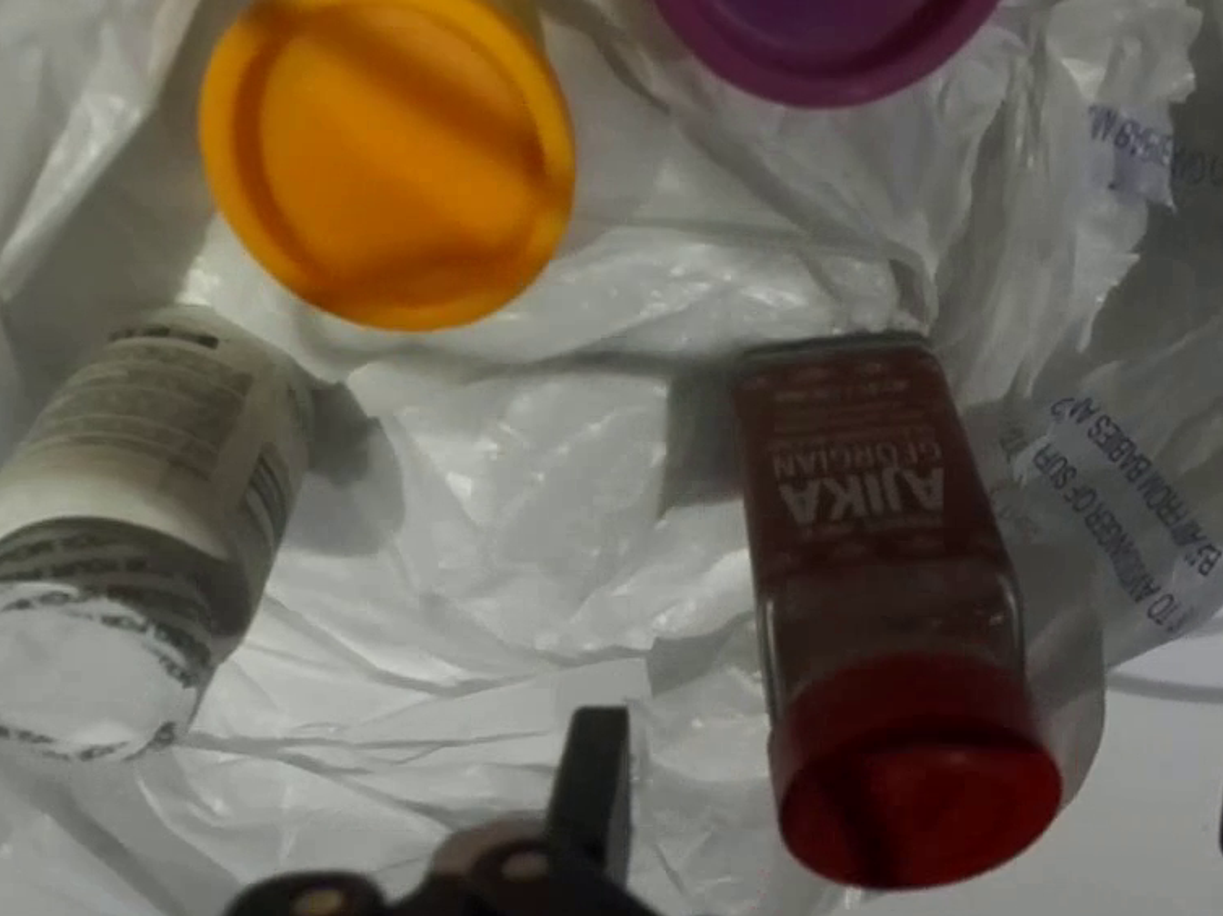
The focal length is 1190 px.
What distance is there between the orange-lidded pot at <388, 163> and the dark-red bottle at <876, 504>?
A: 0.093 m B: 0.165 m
A

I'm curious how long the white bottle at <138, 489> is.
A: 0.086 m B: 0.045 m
A

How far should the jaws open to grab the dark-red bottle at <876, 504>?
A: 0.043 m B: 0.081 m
A

